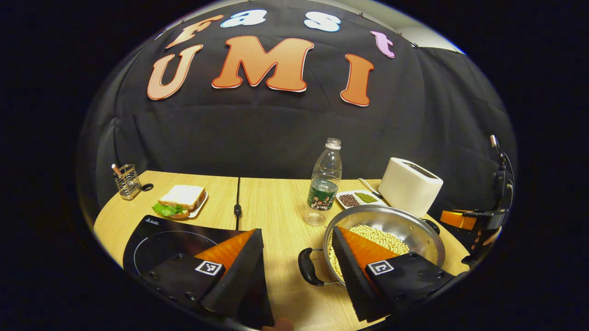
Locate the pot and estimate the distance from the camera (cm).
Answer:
[401,225], 26.6 cm

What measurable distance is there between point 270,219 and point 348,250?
0.883 feet

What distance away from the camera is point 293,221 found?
1.110 feet

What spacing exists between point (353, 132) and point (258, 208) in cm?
50.7

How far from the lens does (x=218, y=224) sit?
0.935 ft

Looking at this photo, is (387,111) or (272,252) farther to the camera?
(387,111)

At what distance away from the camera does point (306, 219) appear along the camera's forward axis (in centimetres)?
33.3

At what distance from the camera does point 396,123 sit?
0.590 m

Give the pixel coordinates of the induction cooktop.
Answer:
[156,234]

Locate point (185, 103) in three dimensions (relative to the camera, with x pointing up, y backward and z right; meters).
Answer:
(0.286, -0.407, -0.428)

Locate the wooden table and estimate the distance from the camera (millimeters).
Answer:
[275,202], 408 millimeters

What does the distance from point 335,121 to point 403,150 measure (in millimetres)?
490

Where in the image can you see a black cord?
[237, 206]

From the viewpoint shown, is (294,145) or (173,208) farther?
(294,145)

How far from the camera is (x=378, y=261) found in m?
0.070

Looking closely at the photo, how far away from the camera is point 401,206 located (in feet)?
1.182

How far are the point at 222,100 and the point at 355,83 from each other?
1.748 feet

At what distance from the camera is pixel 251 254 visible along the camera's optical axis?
0.327ft

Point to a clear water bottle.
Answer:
(325,181)

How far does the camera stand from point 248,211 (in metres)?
0.351

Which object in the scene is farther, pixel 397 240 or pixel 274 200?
pixel 274 200

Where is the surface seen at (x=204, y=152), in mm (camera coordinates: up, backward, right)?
(68, -519, -364)

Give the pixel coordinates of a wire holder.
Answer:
[127,181]
